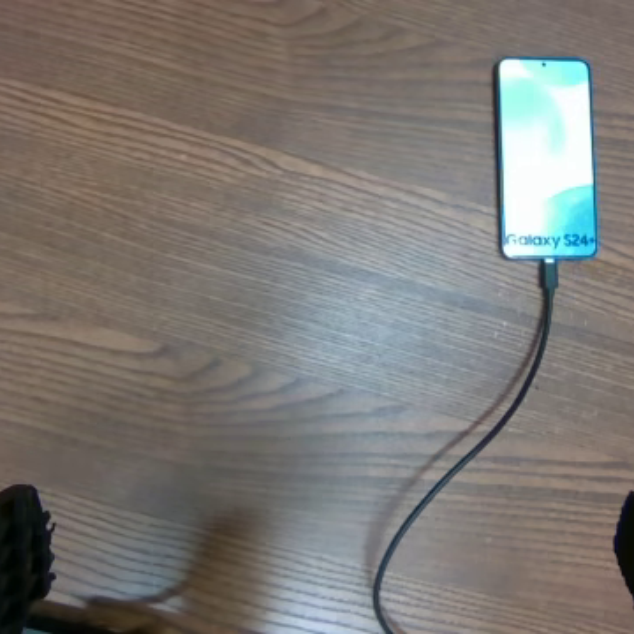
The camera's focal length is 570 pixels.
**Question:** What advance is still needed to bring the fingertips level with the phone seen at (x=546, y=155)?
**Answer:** 37.6 cm

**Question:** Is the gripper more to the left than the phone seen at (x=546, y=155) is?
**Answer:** yes

